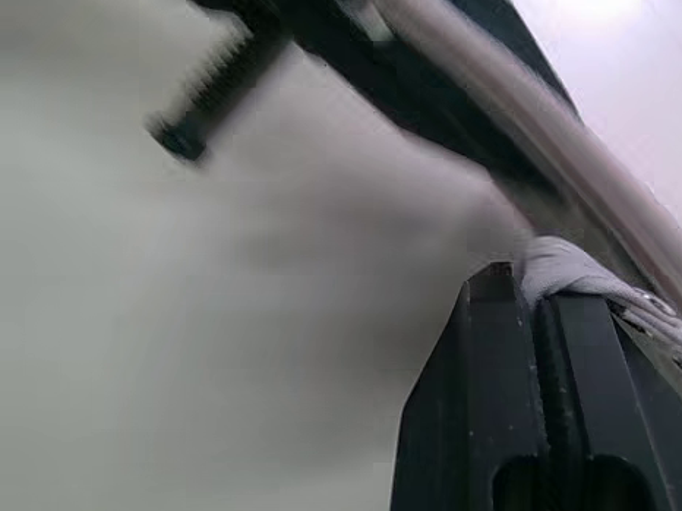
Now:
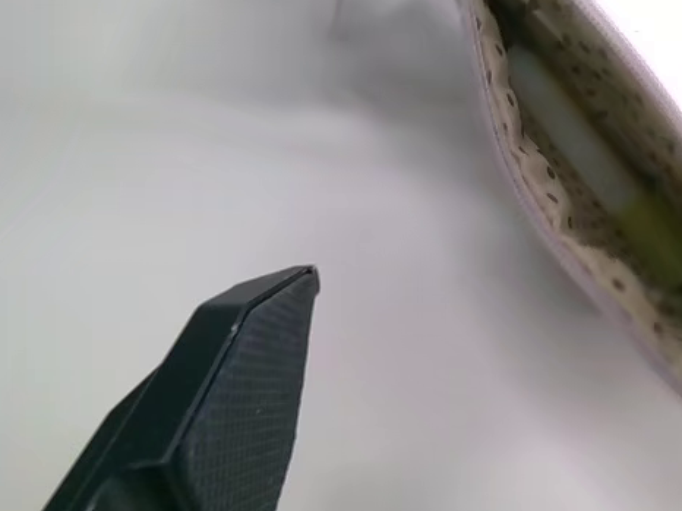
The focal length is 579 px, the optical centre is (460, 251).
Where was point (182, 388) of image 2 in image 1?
on the gripper
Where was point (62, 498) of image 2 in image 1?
on the gripper
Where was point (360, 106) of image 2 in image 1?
hidden
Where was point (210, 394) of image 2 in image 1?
on the gripper
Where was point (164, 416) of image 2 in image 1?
on the gripper
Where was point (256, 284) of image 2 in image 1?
on the gripper
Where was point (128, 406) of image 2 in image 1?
on the gripper
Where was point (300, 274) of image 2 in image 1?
on the gripper
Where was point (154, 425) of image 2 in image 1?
on the gripper
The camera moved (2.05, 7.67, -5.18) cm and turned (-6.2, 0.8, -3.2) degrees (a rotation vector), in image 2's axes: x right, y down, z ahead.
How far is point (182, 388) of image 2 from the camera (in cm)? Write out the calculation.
In image 1: it moves with the camera, so can't triangulate
Depth by eye ≈ 6.2 cm
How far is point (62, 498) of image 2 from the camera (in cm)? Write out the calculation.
In image 1: it moves with the camera, so can't triangulate
Depth by eye ≈ 5.4 cm
